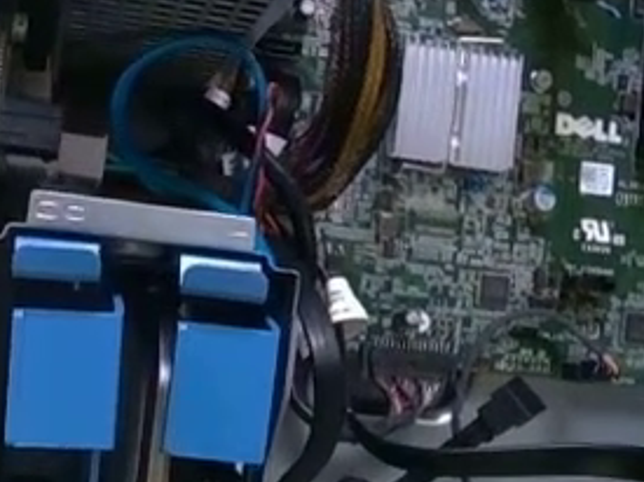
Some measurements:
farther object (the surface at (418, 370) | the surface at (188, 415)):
The surface at (418, 370).
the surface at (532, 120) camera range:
34.6 centimeters.
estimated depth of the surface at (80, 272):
16.6 centimeters.
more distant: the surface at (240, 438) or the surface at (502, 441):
The surface at (502, 441).
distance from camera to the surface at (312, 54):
31.5 centimeters.
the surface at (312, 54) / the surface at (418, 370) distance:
11.4 centimeters.
